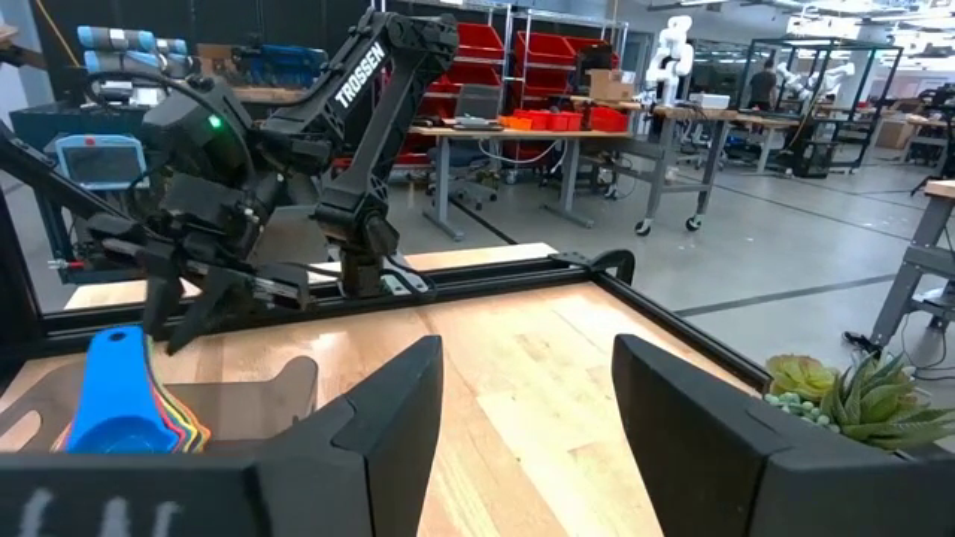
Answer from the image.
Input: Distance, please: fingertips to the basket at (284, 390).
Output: 42.8 cm
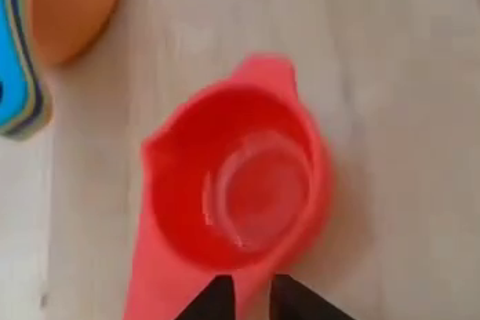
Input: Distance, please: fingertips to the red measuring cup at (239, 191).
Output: 5.9 cm
